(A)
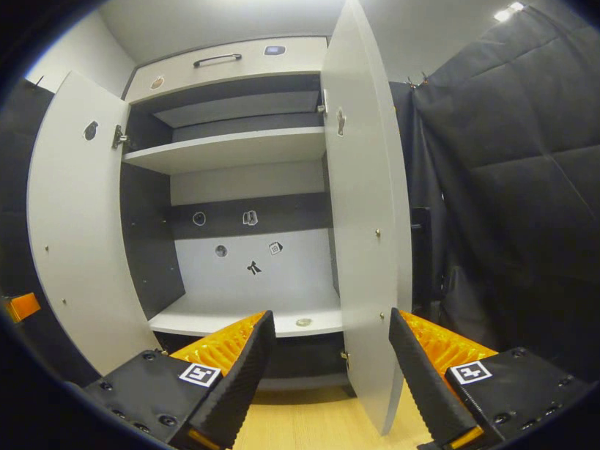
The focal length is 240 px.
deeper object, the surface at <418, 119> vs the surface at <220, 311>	surface at <418, 119>
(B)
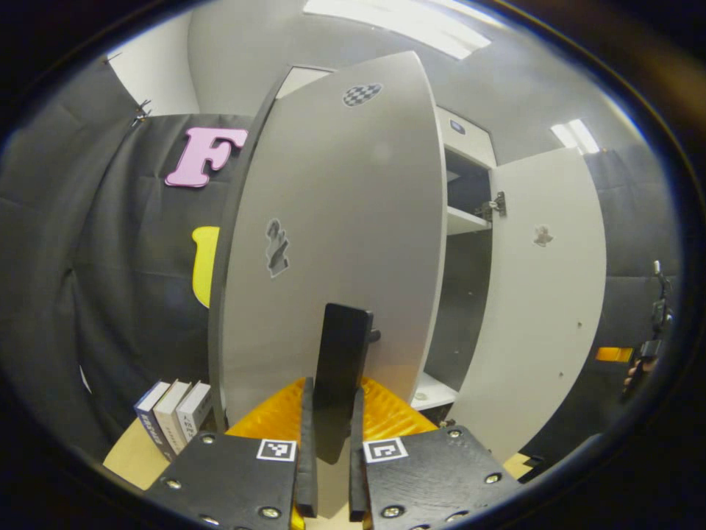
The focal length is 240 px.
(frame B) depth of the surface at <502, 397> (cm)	23.0
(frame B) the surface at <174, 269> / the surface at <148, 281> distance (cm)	10.0
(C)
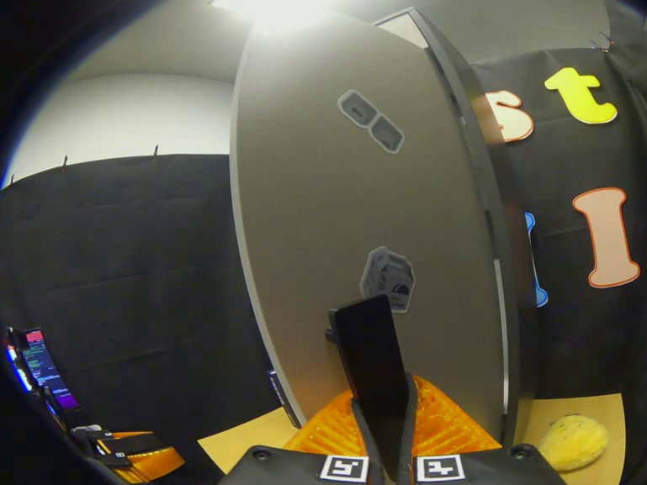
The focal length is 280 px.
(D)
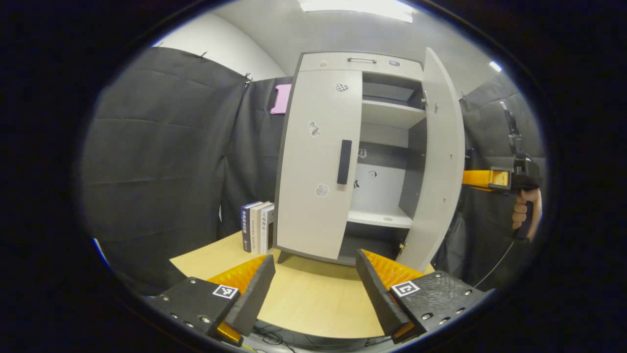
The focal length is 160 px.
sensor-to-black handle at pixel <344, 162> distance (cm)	45.5
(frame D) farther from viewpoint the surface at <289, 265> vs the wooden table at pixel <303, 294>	surface at <289, 265>
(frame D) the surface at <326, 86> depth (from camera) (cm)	48.2
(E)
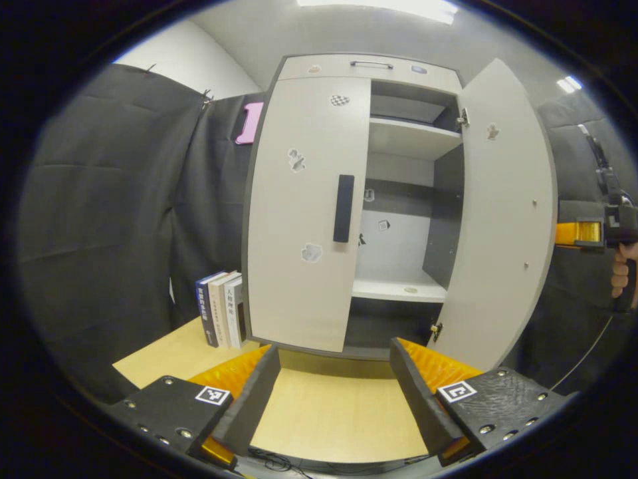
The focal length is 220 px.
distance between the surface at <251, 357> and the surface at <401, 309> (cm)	72.2
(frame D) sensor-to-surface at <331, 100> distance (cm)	48.2
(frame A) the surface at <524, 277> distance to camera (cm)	45.7
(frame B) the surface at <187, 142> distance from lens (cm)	52.9
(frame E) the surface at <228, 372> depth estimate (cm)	9.6
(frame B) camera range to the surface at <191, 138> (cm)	53.4
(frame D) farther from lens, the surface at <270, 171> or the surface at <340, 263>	surface at <270, 171>
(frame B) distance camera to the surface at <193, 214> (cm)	53.1
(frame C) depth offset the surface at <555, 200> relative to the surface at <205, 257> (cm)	-74.8
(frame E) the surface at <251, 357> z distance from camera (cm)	11.9
